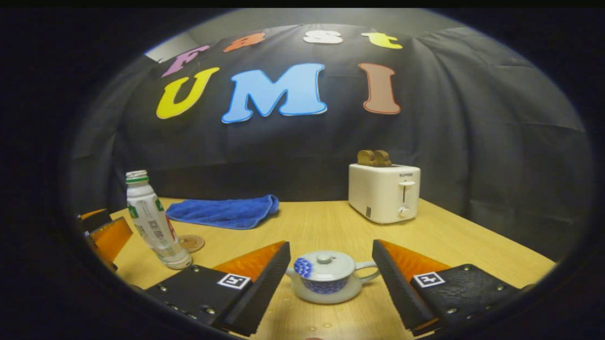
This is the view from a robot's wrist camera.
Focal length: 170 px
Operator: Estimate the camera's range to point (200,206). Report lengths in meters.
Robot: 0.454 meters
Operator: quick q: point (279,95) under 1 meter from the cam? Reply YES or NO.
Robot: YES
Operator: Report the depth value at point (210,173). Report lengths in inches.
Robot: 23.9 inches
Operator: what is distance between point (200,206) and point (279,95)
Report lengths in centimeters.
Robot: 50.6 centimeters
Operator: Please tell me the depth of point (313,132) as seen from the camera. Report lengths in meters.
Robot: 0.547 meters
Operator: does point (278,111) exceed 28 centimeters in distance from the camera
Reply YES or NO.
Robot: YES
